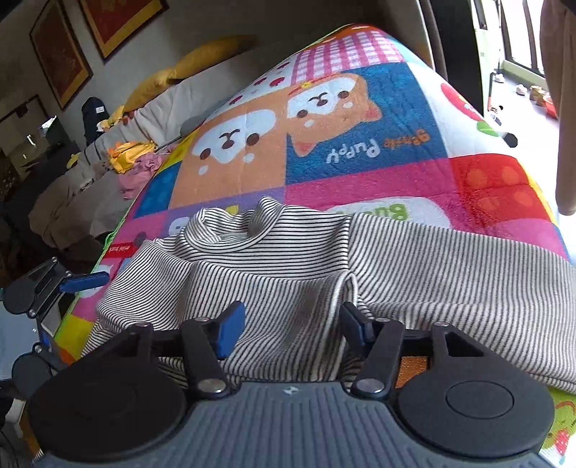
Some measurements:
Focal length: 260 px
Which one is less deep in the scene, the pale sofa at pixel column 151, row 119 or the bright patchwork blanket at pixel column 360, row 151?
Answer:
the bright patchwork blanket
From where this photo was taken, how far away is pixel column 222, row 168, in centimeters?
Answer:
37.1 cm
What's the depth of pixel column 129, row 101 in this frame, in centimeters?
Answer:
125.3 cm
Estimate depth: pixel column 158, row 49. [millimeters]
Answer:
1152 mm
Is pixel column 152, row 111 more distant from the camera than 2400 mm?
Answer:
no
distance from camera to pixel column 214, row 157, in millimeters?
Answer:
387 mm
